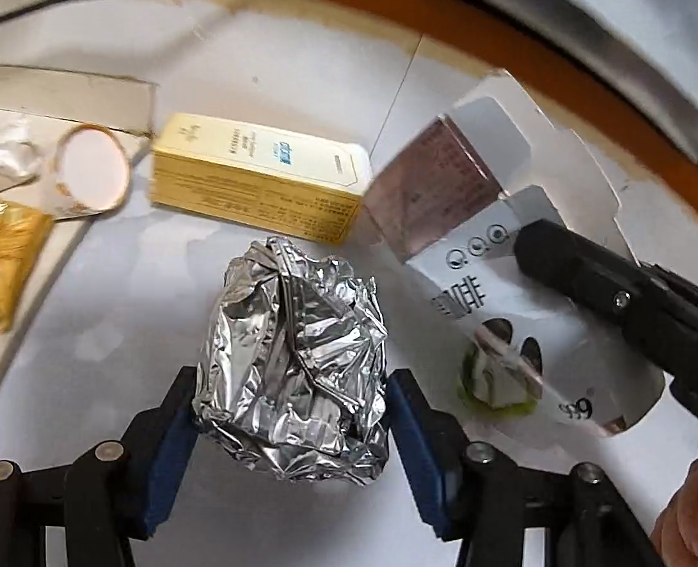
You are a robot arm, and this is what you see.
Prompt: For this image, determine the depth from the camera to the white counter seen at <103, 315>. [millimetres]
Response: approximately 148 mm

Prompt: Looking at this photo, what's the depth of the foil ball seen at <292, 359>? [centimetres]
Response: approximately 11.0 cm

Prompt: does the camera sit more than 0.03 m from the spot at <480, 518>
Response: yes

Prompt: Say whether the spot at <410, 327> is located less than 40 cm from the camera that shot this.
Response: yes

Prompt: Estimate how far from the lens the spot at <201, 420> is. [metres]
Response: approximately 0.098 m

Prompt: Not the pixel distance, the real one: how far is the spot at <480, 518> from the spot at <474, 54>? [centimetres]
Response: approximately 23.6 cm

